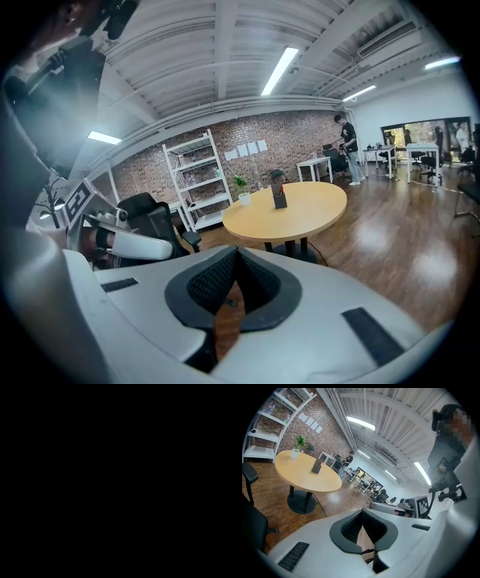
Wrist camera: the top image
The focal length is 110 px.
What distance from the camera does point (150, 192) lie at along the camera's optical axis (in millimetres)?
2502

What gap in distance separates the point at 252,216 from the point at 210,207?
7.278 ft

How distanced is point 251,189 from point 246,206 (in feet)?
6.27

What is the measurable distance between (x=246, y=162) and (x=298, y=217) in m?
2.36

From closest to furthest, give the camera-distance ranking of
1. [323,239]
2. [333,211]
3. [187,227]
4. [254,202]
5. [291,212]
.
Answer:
[333,211], [291,212], [254,202], [323,239], [187,227]

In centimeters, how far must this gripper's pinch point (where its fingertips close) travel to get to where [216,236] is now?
206.5

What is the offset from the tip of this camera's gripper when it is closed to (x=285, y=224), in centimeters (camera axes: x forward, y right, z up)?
(42.5, 24.5, -11.7)

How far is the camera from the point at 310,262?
0.89m

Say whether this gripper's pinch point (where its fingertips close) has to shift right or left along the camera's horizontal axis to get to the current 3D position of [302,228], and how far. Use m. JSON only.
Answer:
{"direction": "right", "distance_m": 0.293}

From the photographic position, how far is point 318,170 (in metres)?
3.10

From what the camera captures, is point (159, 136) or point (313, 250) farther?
point (159, 136)

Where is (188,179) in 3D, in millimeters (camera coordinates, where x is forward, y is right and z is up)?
(2131, -981, 224)

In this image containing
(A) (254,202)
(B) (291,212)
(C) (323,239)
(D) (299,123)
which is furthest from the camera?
(D) (299,123)

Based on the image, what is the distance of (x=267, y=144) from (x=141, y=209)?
2911 millimetres

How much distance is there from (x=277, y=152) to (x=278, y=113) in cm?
118.2

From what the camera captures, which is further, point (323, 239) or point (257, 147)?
point (257, 147)

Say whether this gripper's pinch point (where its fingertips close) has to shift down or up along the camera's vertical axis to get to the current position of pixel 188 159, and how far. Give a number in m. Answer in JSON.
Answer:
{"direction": "up", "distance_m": 0.795}

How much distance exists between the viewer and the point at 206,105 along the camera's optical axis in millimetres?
1977

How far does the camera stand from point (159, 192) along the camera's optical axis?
100.10 inches

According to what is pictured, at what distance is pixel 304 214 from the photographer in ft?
1.81

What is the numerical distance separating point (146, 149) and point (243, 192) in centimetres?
276.1

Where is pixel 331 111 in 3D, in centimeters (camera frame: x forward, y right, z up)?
(301.2, 351.6, 301.0)

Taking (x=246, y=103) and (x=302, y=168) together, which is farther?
(x=302, y=168)

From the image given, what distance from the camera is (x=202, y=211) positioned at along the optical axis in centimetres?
277.2

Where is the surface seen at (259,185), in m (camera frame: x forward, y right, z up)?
(2.869, 0.561, 0.136)

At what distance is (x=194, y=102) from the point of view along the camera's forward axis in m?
2.19

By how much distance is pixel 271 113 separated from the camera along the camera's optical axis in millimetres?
2713
